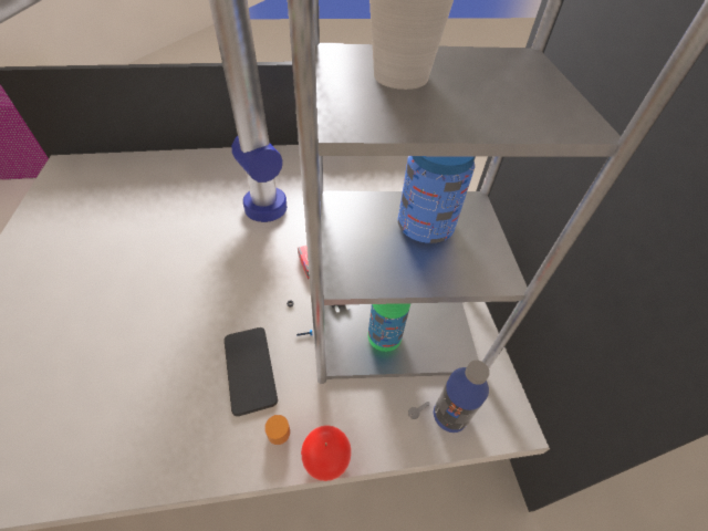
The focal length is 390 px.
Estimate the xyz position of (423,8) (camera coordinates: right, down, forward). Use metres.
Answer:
(0.061, -0.228, 0.342)

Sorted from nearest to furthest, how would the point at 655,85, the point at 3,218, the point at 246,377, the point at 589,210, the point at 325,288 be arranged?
the point at 655,85 → the point at 589,210 → the point at 325,288 → the point at 246,377 → the point at 3,218

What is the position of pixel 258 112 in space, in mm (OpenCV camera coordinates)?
(-190, -305, 768)

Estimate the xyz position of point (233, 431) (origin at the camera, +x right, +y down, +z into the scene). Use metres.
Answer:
(-0.195, 0.270, 0.627)

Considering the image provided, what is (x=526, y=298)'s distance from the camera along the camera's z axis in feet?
1.72

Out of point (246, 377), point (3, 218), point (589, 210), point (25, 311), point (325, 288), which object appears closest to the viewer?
point (589, 210)

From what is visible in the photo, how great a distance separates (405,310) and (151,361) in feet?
1.54

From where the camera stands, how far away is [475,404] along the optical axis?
1.802ft

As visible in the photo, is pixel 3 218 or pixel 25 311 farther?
pixel 3 218

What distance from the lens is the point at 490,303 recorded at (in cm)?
140.9

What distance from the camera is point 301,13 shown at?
0.25m

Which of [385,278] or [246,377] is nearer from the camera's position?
[385,278]

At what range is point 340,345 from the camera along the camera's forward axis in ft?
2.37

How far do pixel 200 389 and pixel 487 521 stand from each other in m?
1.08

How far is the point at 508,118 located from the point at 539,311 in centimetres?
87.7

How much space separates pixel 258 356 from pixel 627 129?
62.4 centimetres

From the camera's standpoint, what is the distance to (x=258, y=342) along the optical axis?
0.73m

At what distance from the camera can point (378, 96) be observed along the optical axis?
39.3 cm

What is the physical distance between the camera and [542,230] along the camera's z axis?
106.6cm

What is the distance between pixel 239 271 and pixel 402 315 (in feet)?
1.31

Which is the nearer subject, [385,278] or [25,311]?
[385,278]

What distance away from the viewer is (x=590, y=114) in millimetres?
386

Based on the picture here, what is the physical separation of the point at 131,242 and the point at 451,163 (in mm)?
760
